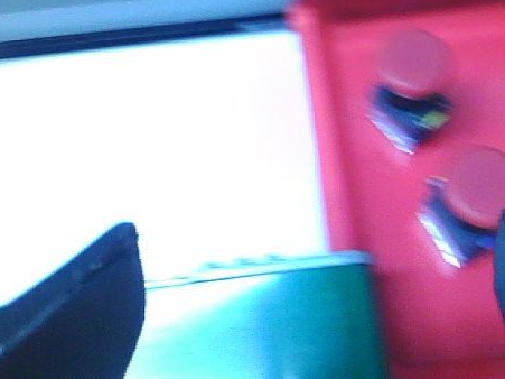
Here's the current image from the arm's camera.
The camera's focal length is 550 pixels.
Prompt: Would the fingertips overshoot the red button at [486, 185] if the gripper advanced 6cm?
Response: No.

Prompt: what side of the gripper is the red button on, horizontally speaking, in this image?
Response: Right.

